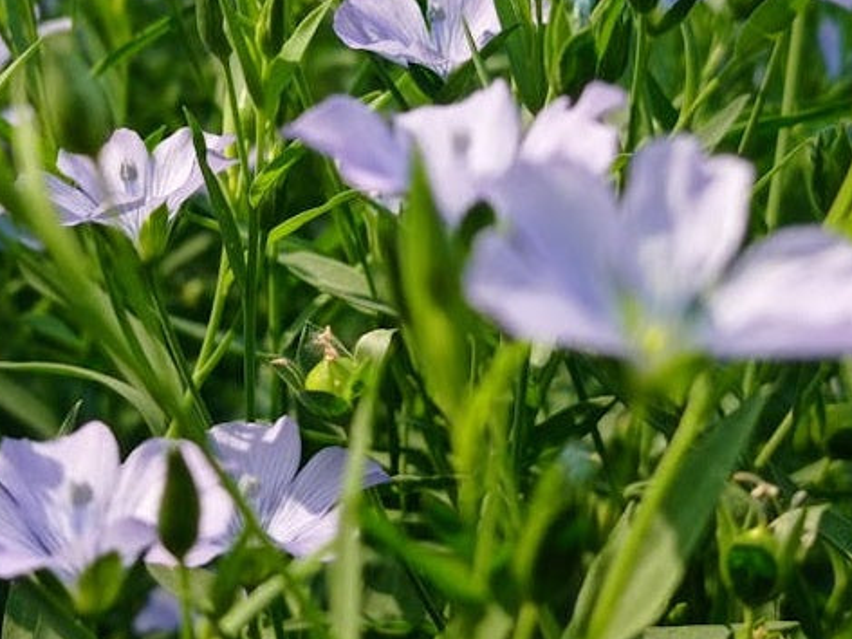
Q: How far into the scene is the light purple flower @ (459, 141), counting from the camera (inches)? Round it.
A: 8 in
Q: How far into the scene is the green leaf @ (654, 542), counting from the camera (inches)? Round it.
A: 8 in
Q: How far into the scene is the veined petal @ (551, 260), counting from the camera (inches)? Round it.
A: 7 in
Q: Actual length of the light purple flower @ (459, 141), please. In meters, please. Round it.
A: 0.03 m
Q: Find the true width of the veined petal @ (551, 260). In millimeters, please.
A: 12 mm
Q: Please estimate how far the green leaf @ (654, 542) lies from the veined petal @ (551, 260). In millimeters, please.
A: 34 mm
